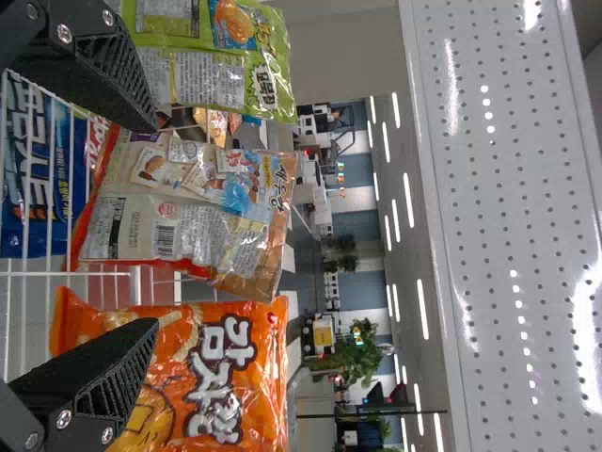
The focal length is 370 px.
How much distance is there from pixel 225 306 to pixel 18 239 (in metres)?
0.212

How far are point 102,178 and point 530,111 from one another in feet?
1.514

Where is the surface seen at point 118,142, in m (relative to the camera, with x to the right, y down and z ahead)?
(-0.188, -0.082, 0.369)

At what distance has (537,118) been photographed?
411mm

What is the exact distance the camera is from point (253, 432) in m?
0.357

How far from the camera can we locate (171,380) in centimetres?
32.5

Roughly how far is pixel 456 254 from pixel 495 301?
0.063 metres

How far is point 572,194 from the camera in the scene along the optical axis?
40.1 cm

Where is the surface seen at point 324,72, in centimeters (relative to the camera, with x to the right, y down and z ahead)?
(11.5, -88.0, 215.3)

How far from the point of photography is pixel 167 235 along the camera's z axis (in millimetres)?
341

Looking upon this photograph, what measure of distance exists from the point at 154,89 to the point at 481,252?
0.384 metres

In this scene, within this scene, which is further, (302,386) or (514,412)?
(302,386)

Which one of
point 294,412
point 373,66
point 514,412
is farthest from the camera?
point 294,412

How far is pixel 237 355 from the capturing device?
0.360 metres

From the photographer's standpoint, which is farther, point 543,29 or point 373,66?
point 373,66

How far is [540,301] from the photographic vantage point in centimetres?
38.6

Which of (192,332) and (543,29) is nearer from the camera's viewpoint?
(192,332)

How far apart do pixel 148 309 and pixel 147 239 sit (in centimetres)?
6.6

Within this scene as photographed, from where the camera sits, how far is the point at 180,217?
347mm

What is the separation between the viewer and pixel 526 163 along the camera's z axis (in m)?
0.406

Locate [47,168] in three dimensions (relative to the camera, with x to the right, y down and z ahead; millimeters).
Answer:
(-264, -57, 377)

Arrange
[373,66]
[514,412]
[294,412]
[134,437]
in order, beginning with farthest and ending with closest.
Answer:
[294,412] → [373,66] → [514,412] → [134,437]

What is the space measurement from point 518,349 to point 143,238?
389 mm
